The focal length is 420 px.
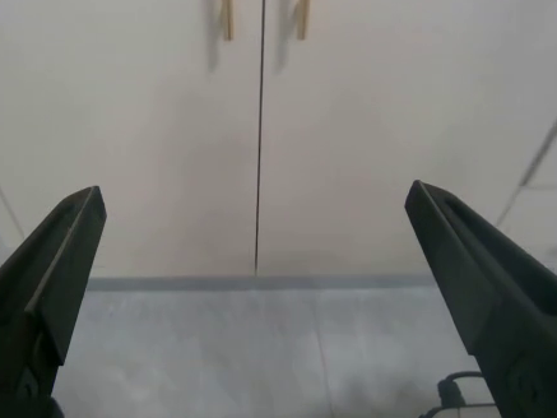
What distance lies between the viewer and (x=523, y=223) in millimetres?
760

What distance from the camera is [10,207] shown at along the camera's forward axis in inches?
24.63

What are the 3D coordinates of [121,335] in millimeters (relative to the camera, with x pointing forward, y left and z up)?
(822, 326, -264)

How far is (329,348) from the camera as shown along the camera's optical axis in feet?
2.751

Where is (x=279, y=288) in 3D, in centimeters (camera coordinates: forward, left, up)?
(92.3, -0.1, -17.7)

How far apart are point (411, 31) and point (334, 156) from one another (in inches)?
7.40

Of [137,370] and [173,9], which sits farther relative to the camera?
[137,370]

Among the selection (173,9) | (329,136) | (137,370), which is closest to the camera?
(173,9)

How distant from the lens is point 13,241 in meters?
0.683

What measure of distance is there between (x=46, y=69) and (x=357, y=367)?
73.0 cm

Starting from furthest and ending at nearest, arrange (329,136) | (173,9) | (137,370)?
(137,370) > (329,136) > (173,9)

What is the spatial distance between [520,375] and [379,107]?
1.684 feet

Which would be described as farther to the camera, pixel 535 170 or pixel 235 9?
pixel 535 170

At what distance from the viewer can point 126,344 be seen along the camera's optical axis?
2.659 feet

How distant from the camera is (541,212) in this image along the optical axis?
742 mm

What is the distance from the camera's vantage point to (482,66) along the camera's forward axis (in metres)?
0.539

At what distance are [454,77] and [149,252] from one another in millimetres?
551

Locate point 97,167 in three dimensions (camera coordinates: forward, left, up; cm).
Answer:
(58.7, 26.9, 6.2)

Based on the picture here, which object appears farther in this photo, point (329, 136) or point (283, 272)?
point (283, 272)

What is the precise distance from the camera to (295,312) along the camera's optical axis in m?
0.891

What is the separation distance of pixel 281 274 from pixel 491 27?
20.32 inches

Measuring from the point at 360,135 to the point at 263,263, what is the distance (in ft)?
1.030

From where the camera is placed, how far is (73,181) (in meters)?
0.602
